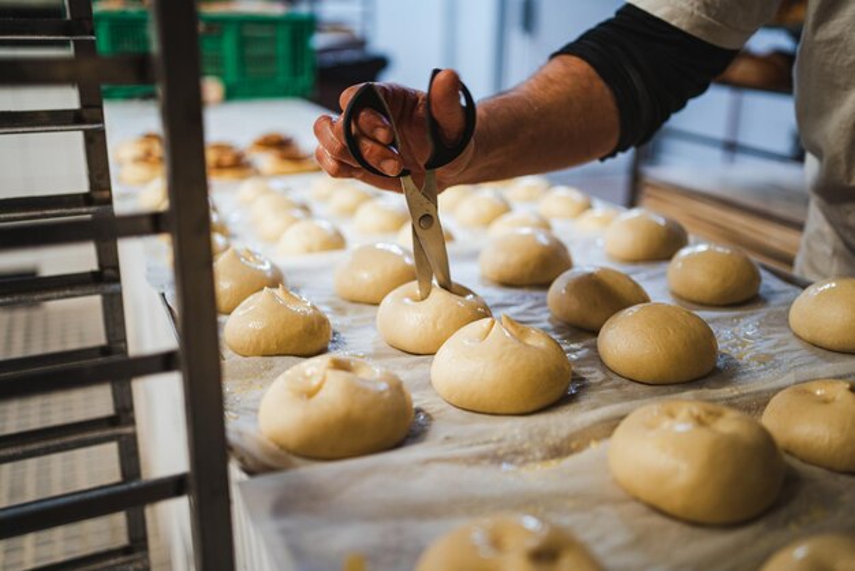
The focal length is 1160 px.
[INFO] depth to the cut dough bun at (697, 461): 790 mm.
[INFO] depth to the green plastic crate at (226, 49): 2594 mm.
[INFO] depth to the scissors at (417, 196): 982 mm.
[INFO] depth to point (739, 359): 1025 mm.
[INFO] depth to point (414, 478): 817 mm.
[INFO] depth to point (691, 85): 1189 mm.
